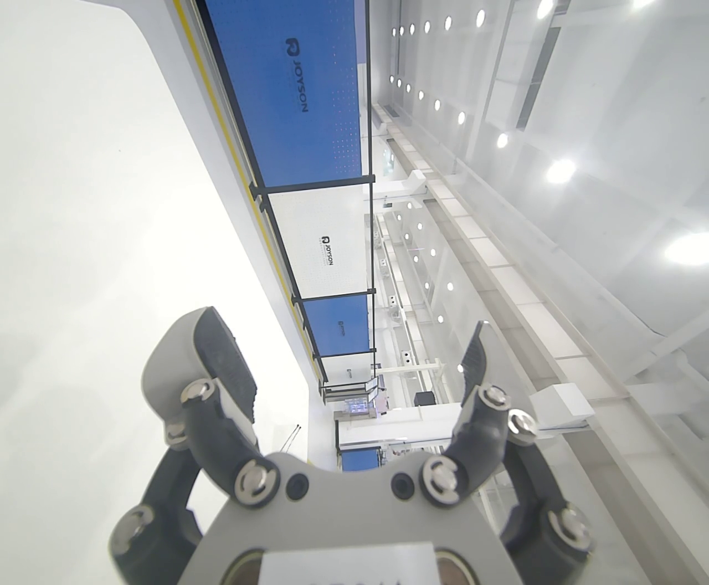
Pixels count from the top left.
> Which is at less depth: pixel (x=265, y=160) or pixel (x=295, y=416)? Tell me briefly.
Pixel (x=265, y=160) and pixel (x=295, y=416) differ in depth, and the closer of them is pixel (x=295, y=416).
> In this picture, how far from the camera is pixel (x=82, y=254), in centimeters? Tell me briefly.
The z-distance from the camera to pixel (x=82, y=254) is 18.0 cm.
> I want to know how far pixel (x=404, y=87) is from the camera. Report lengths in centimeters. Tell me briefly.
The distance from the camera to pixel (x=404, y=87) is 724.7 cm.
